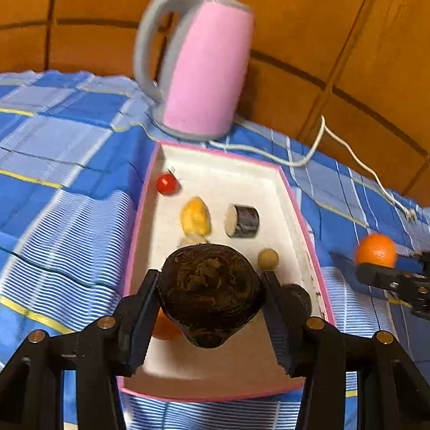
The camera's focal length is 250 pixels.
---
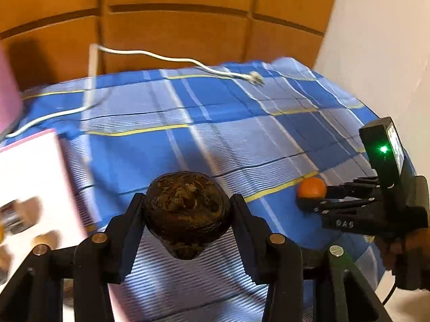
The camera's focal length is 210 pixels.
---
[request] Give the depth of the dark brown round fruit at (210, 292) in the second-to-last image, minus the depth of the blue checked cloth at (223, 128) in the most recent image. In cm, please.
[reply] -25.3 cm
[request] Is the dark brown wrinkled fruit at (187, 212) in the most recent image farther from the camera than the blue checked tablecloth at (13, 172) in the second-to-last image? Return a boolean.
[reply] false
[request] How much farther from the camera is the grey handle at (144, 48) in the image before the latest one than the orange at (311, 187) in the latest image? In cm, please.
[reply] 3.6 cm
